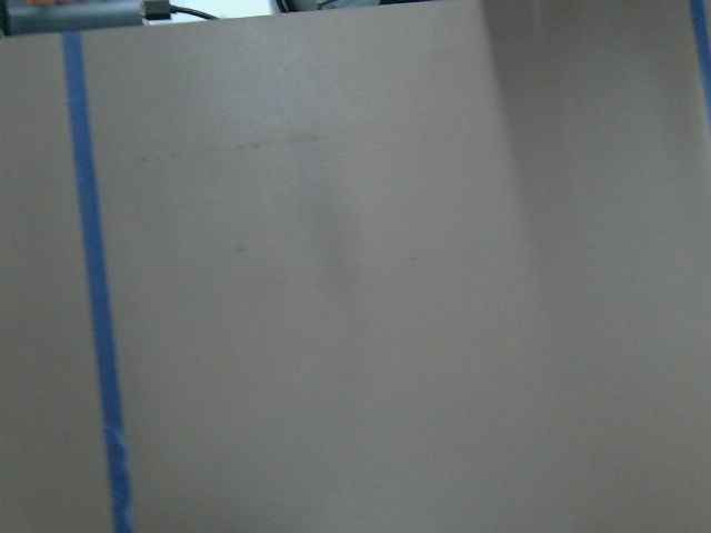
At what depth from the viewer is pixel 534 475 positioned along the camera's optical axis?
0.306 m

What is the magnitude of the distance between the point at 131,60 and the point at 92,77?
0.076 ft

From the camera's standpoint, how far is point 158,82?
11.47 inches

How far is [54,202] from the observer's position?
10.88 inches

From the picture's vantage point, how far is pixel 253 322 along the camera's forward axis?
287mm

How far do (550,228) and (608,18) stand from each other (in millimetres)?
152

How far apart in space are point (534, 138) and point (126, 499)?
0.315 metres

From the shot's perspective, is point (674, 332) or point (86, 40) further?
point (674, 332)

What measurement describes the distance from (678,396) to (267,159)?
29.7 cm

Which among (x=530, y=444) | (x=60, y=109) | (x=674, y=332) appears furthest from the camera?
(x=674, y=332)

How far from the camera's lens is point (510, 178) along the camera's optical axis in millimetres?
321

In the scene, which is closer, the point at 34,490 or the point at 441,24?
the point at 34,490

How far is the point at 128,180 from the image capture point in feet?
0.930

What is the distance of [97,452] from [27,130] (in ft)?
0.579

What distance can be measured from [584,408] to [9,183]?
354mm

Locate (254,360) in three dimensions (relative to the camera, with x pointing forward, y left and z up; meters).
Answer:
(0.285, 0.057, -0.053)

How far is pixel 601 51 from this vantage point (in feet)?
1.118

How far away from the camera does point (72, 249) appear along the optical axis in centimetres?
27.6

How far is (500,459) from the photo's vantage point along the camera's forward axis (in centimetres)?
30.4

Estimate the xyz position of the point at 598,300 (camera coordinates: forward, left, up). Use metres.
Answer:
(0.324, -0.152, -0.022)

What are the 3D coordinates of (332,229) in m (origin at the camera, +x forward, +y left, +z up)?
(0.300, 0.014, 0.021)

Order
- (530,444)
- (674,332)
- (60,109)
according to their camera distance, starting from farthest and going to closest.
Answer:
(674,332) > (530,444) > (60,109)

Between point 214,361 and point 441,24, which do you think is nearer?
point 214,361
